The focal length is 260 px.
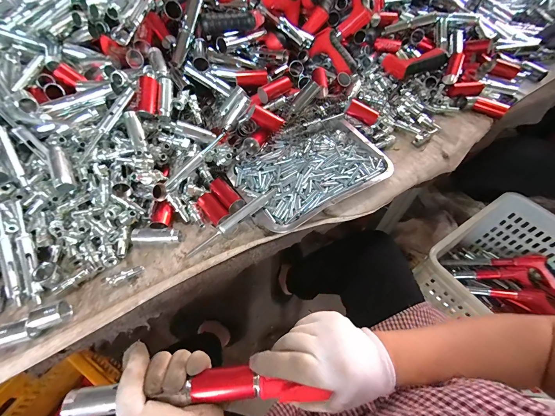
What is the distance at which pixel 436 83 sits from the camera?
596 mm

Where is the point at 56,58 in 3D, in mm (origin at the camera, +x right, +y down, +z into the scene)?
(-401, -272, 474)

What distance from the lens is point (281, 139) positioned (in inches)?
18.64

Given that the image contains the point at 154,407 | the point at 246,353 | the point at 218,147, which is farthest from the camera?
the point at 246,353

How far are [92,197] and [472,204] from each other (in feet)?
4.330

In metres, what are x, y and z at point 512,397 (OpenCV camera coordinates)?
(0.189, 0.153, 0.211)

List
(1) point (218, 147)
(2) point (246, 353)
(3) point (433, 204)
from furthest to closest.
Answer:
1. (3) point (433, 204)
2. (2) point (246, 353)
3. (1) point (218, 147)

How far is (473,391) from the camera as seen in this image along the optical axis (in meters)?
0.227

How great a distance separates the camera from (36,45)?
0.481m

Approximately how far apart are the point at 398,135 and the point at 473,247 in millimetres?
748

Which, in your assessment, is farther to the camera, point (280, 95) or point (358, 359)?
point (280, 95)

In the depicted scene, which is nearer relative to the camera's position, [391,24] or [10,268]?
[10,268]

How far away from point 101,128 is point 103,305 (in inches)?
10.29

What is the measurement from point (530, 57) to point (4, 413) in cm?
157.5

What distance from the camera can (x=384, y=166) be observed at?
1.514 feet

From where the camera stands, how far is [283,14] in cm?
56.5

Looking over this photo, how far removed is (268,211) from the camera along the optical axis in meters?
0.407

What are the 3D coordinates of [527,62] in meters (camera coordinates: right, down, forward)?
(0.677, -0.393, 0.707)

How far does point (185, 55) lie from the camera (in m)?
0.496

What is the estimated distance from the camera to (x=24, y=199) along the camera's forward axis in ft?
1.330

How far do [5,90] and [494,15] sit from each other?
4.109ft

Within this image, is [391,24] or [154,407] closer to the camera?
[154,407]

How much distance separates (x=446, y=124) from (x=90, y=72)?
725 millimetres
